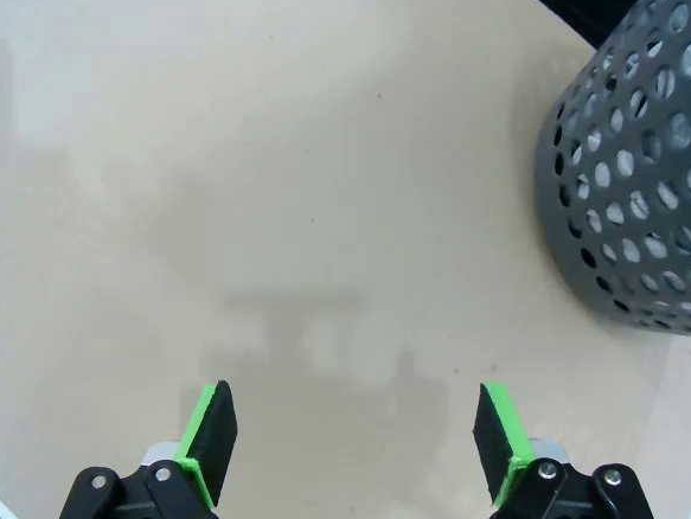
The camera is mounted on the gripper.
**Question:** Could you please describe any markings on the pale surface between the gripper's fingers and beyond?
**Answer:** A few small dark specks

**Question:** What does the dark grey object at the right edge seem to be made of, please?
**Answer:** Plastic, by the look of it

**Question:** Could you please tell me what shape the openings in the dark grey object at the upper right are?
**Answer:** Round or oval

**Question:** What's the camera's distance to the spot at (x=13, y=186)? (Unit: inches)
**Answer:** The spot at (x=13, y=186) lies at roughly 8.8 inches from the camera.

